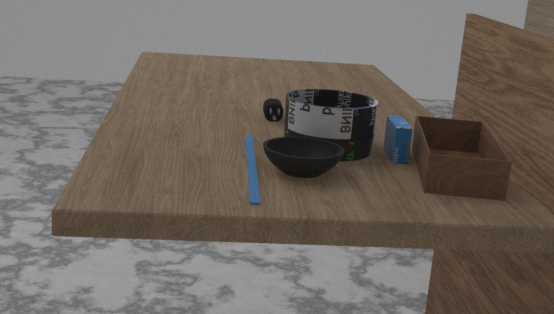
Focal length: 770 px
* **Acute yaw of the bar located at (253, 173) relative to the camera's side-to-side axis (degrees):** 87
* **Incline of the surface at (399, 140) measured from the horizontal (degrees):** 90
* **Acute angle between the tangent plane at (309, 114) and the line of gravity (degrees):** 0
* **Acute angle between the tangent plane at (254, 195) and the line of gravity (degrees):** 90
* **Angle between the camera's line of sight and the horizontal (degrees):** 16
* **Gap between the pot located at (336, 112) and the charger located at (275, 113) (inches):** 3
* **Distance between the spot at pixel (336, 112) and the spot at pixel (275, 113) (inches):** 9
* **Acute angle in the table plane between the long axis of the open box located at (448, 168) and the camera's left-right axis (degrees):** 84
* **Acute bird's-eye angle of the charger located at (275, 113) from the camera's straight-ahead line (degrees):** 6
